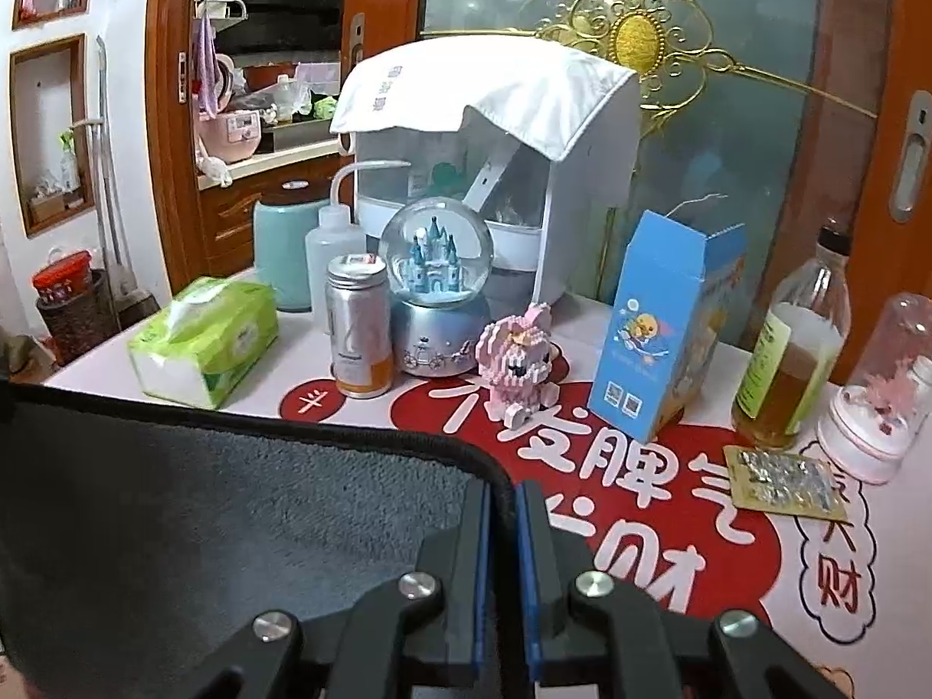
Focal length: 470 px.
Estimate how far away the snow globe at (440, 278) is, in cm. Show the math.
Real size ≈ 15.5 cm
Endpoints: (430, 197), (453, 375)
Size in the image = √((453 − 430)² + (375 − 197)²) = 179 px
Distance = focal length × real size ÷ size in the image = 470 × 15.5 ÷ 179 = 40.7 cm
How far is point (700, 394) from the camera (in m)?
0.438
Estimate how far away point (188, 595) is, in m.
0.125
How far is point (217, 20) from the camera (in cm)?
87.6
